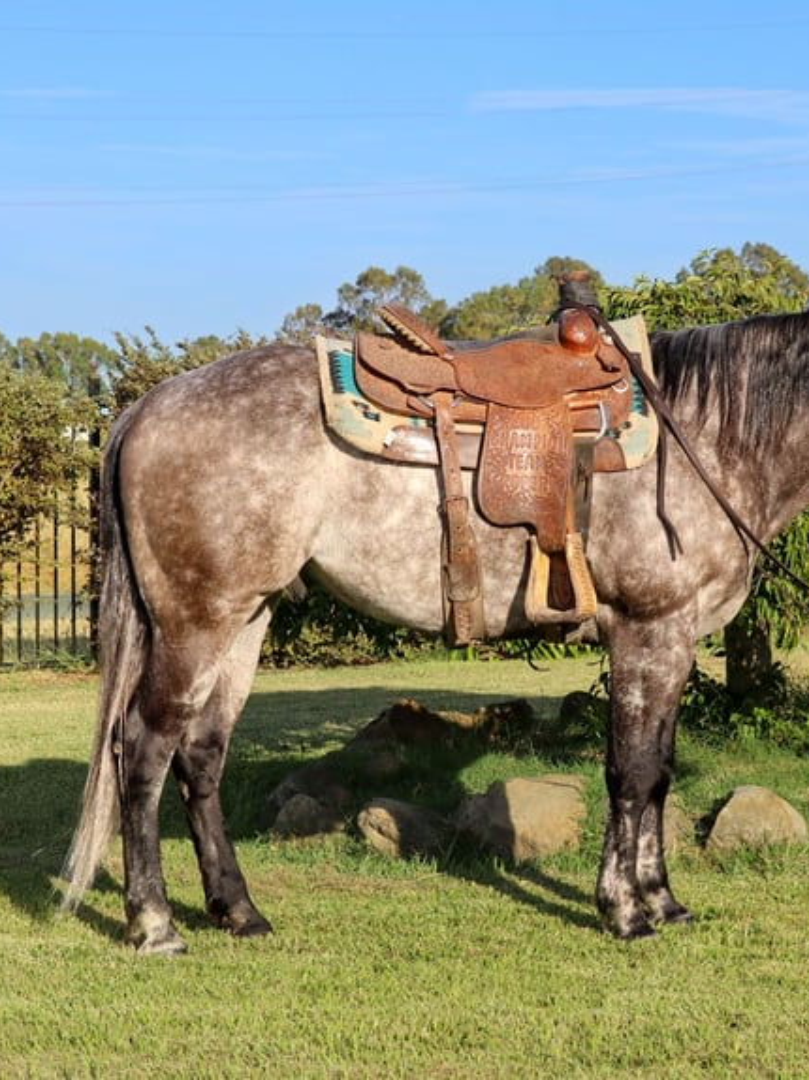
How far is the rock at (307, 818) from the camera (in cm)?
683.6
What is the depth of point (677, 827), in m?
6.492
